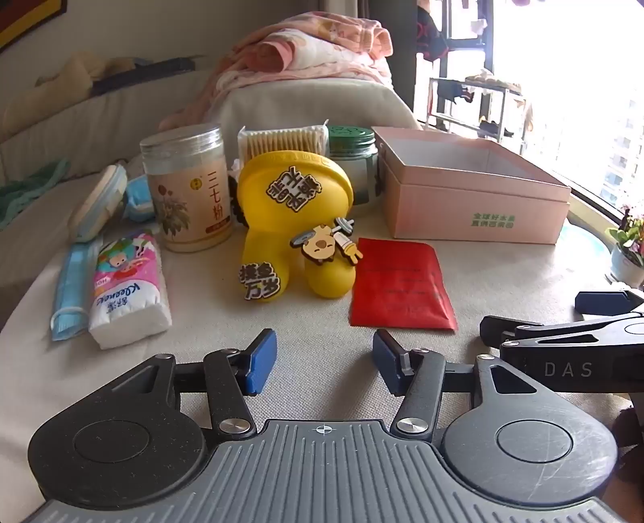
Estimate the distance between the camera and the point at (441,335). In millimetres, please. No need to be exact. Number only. 176
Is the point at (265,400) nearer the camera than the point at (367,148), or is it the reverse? point at (265,400)
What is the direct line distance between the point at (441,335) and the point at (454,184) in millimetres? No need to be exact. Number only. 133
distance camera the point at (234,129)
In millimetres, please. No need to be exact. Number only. 377
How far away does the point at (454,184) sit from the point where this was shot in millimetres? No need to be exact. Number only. 235
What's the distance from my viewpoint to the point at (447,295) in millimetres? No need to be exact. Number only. 205
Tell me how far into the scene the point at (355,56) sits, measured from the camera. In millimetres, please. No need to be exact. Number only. 432
